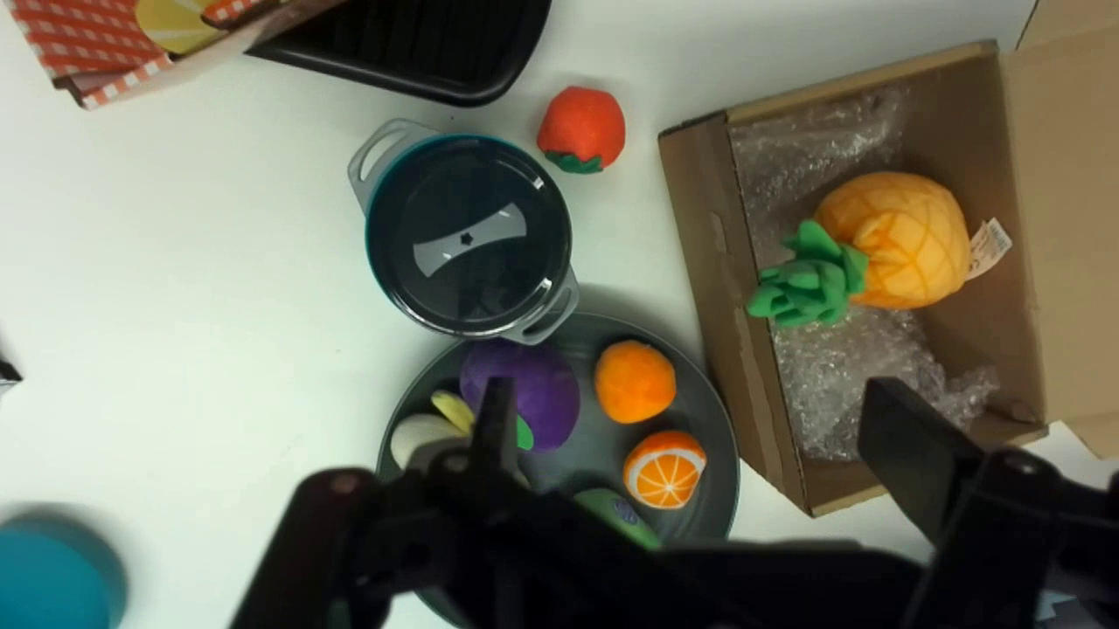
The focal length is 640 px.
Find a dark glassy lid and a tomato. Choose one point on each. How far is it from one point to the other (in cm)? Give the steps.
Dark glassy lid: at (469, 293), depth ≈ 35.8 cm
Tomato: at (581, 127), depth ≈ 39.2 cm
Offset across the image ≈ 12.1 cm
Depth offset = 39.2 - 35.8 = 3.4 cm
Straight-line distance = √(offset across the image² + depth offset²) = √(12.1² + 3.4²) = 12.6 cm
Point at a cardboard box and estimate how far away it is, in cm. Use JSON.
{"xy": [712, 254], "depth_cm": 39.2}
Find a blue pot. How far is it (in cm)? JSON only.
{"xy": [385, 155], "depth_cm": 35.3}
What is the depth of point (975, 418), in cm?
41.5
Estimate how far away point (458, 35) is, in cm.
41.8
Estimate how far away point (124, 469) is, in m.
0.443
